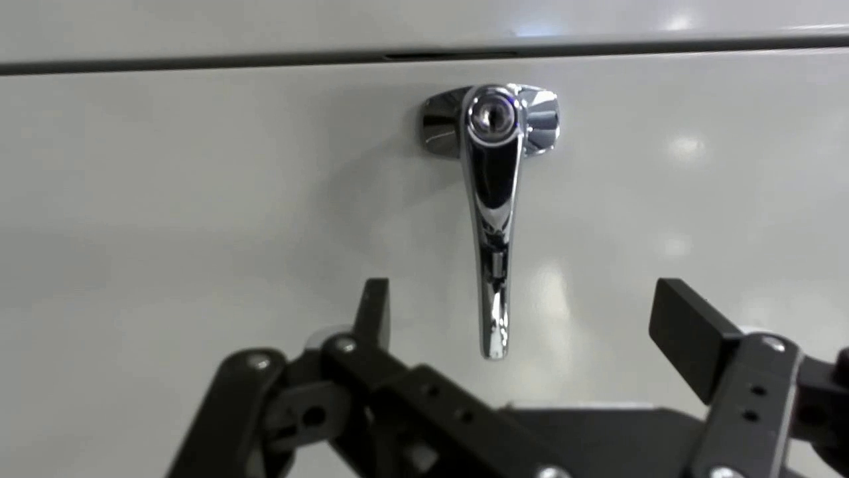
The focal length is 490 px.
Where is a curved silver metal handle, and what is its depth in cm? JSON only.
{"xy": [491, 123], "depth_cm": 17.5}
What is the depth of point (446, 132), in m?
0.20
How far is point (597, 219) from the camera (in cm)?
21.9
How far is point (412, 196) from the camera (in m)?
0.22
